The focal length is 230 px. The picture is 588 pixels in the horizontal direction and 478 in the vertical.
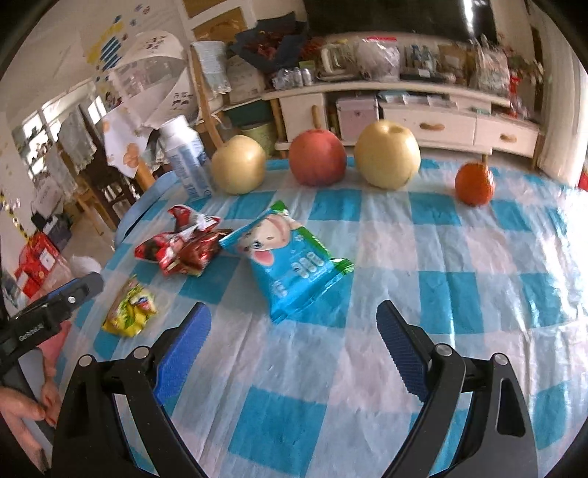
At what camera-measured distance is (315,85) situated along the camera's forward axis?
96.5 centimetres

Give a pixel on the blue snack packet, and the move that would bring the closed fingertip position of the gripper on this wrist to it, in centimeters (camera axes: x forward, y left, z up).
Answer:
(294, 265), offset (4.2, 0.2, 2.0)

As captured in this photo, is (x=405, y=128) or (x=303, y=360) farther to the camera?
(x=405, y=128)

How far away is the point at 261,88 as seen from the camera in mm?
1140

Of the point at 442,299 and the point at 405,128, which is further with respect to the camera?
the point at 405,128

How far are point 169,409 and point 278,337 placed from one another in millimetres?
115

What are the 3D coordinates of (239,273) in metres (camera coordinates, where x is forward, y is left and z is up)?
(0.211, 0.054, -0.029)

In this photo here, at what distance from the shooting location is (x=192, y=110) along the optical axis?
3.498 ft

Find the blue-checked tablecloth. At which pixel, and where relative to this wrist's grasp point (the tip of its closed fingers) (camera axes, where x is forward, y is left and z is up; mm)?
(459, 257), offset (36, -147, 23)

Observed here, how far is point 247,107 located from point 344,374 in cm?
145.0

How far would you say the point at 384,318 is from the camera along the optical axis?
9.9 cm

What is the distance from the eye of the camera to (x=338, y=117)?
1.046m

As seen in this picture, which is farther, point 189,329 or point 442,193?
point 442,193

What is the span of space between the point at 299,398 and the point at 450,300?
133mm

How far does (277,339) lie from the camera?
0.158 m

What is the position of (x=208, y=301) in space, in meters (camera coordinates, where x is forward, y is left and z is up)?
(0.195, 0.081, -0.054)

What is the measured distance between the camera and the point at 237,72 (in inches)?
43.03

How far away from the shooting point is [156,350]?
67 millimetres

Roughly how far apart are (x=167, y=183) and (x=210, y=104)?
975 millimetres
